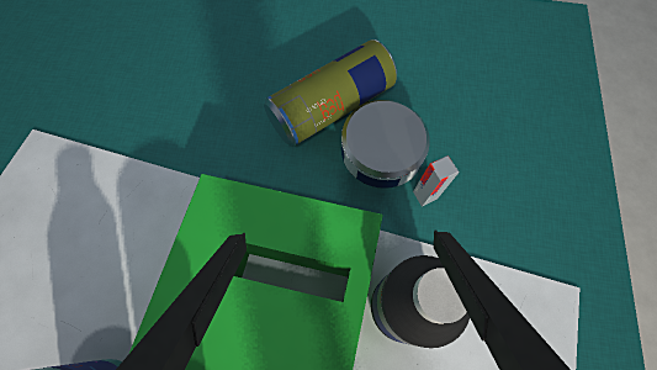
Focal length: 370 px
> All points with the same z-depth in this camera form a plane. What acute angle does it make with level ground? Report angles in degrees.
21°.
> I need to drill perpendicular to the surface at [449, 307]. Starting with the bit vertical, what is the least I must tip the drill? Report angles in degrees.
0°.
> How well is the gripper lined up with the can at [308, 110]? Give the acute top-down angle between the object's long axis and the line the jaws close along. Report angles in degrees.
35°.
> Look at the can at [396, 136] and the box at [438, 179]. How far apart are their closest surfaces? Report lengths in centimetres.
1.1 centimetres.
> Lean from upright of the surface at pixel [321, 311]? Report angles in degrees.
90°.
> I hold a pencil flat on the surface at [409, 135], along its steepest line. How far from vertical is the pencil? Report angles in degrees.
90°.
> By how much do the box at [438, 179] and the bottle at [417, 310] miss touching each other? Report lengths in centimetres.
6.7 centimetres.
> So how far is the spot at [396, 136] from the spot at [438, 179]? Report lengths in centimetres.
7.0 centimetres.
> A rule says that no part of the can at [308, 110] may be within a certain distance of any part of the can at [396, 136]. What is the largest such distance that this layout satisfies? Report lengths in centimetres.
0.5 centimetres.
